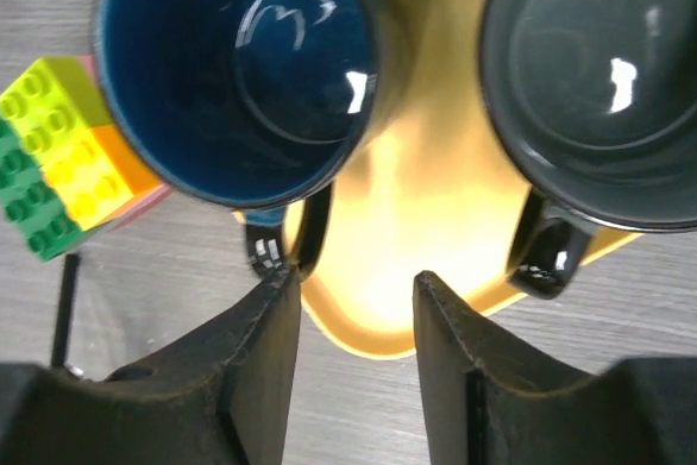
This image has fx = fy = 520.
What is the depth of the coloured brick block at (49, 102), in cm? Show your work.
Actual size ≈ 3.1 cm
Edge pixels: (28, 68), (73, 141)
Size in pixels = sqrt((73 - 28)^2 + (141 - 68)^2) = 86 px
Distance = focal length * actual size / size in pixels = 520 * 3.1 / 86 = 18.7 cm
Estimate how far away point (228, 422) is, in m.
0.070
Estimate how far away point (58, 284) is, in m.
0.305
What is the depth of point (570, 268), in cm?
14.8
